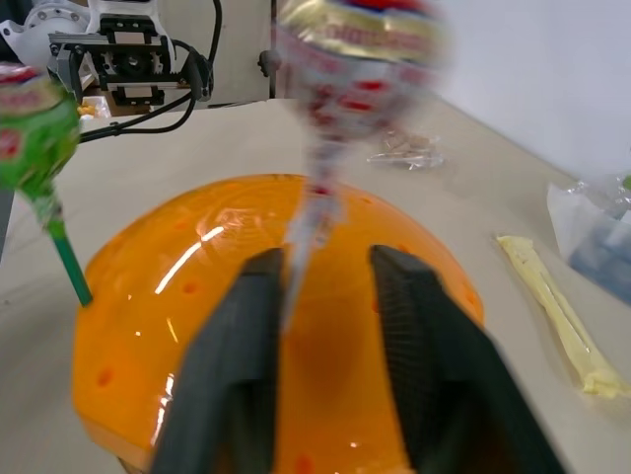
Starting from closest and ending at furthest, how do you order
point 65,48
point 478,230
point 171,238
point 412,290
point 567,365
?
point 412,290, point 171,238, point 65,48, point 567,365, point 478,230

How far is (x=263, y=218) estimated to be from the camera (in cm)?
15.4

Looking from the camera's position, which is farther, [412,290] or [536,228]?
[536,228]

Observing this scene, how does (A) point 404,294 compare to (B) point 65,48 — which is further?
(B) point 65,48

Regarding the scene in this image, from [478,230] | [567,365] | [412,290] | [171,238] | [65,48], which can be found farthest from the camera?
[478,230]

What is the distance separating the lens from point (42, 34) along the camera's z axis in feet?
1.000

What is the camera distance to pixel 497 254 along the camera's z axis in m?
0.478

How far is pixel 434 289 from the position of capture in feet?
0.246

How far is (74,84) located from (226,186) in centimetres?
14.2

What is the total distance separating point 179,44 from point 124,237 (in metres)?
0.207

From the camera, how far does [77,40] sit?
253 millimetres

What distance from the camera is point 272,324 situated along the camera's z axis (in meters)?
0.069

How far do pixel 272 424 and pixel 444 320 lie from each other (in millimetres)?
35

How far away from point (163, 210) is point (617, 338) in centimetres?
46.0

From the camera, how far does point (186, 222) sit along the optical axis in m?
0.161

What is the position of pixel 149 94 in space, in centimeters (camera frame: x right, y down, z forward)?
(-12.4, -10.9, 30.0)

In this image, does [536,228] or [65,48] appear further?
[536,228]

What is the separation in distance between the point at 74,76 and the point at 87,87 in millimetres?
34

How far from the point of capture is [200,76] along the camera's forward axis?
29.6 centimetres

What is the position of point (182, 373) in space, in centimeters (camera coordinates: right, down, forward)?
(-2.0, 2.2, 6.1)

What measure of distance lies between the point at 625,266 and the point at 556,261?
6.8 cm

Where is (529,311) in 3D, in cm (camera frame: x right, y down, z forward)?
(23.3, 8.2, 40.8)

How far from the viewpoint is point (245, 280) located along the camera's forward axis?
0.078m
